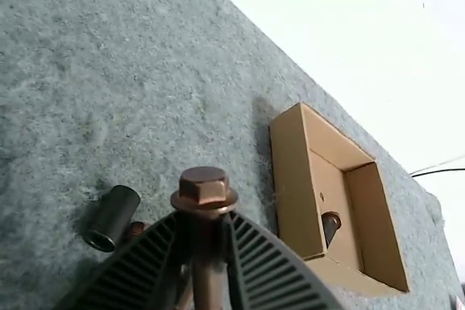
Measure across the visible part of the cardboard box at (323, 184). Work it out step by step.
Real size ≈ 17.6 cm
Edge pixels: (303, 104), (351, 289)
Apparent size = √((351 − 303)² + (289 − 104)²) = 191 px
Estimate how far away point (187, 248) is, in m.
0.12
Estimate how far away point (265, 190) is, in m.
0.31
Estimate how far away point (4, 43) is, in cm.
19.4
